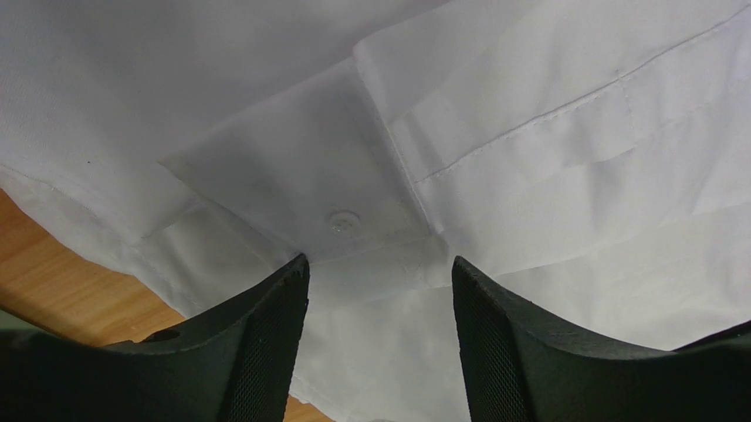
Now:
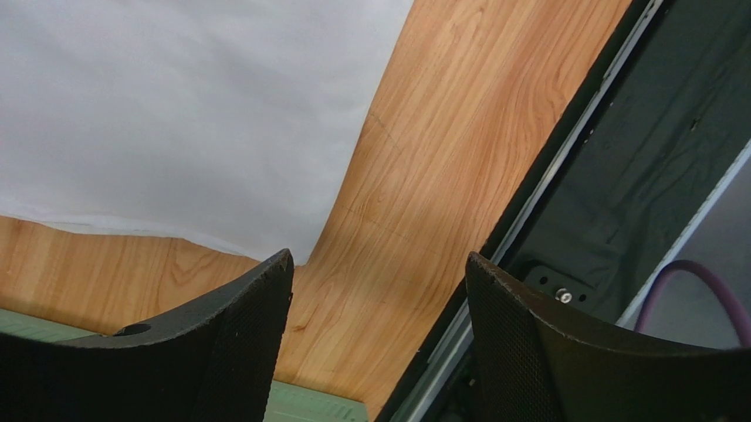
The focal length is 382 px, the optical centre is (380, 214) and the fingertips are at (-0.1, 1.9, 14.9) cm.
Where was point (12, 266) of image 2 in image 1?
[139, 322]
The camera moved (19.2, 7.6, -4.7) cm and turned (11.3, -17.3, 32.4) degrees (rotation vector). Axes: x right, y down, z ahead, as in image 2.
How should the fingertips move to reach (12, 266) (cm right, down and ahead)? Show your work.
Match in image 1: (139, 322)
Lens distortion: small
Without the rotation = (139, 322) rotated by (-11.3, 17.3, -32.4) degrees = (368, 474)
Shift in x = 368 - 12 = 356 px
Pixels from centre = 368 - 380 = -12 px
Depth = (focal length · move right - pixels from centre · move ahead) / shift = (382 · 19.2 - (-12) · (-4.7)) / 356 = (7334.4 - 56.4) / 356 = 7278 / 356 = 20.4 cm
Right of the camera ≈ -19.9 cm
Down from the camera ≈ 2.8 cm
Offset = (right, down, depth) - fingertips = (-19.9, 2.8, 20.4) - (-0.1, 1.9, 14.9) = (-19.8, 0.9, 5.5) cm
Would the fingertips close on that exact spot? no
